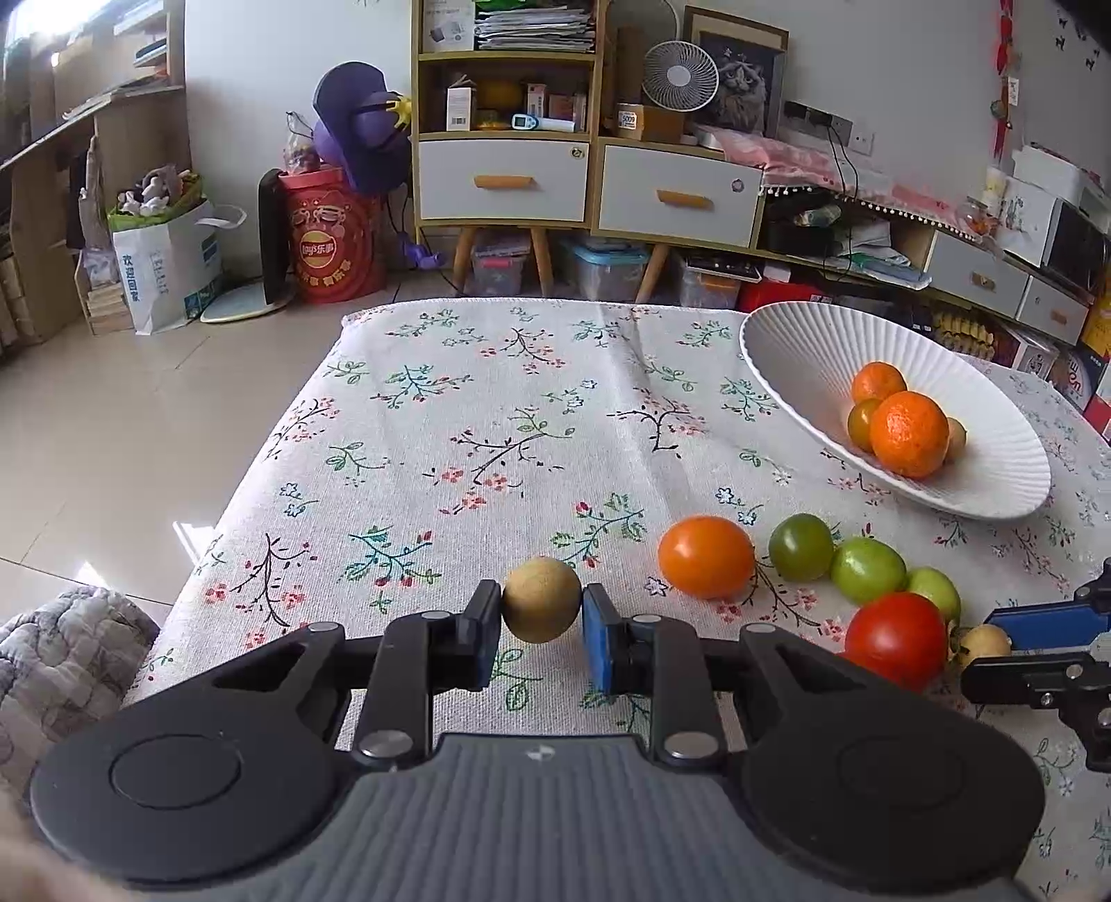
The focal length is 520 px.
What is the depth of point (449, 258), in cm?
115.8
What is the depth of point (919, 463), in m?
0.192
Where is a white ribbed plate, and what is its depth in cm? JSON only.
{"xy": [804, 352], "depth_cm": 28.8}
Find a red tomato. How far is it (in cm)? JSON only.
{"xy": [896, 637], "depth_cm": 13.6}
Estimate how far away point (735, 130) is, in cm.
106.3
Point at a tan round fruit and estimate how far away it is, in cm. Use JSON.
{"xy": [541, 593], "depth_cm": 14.1}
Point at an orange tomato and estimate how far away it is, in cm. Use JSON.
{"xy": [707, 558], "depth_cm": 17.2}
